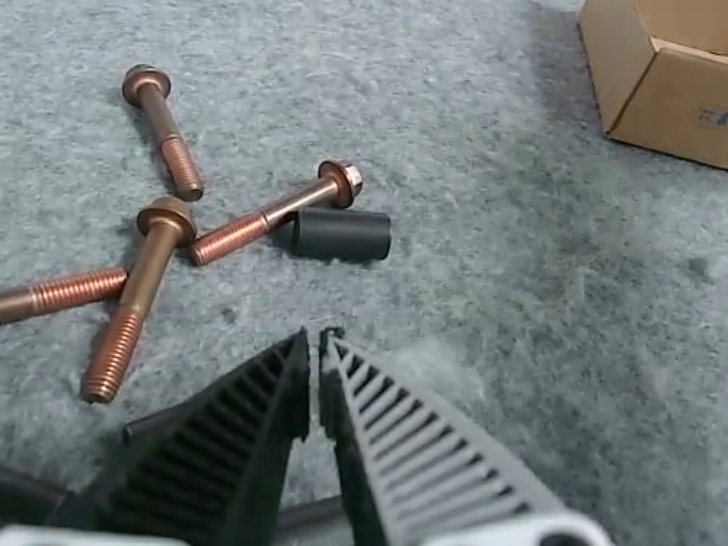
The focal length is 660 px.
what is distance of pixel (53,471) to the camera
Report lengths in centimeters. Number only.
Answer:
16.8
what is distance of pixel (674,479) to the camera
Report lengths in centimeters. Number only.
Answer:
20.6
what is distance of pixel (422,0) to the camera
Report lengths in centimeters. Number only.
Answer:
42.2
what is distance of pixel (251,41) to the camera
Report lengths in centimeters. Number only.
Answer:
34.1
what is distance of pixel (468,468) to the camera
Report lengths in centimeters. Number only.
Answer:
9.4
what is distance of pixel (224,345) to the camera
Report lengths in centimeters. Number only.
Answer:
20.5
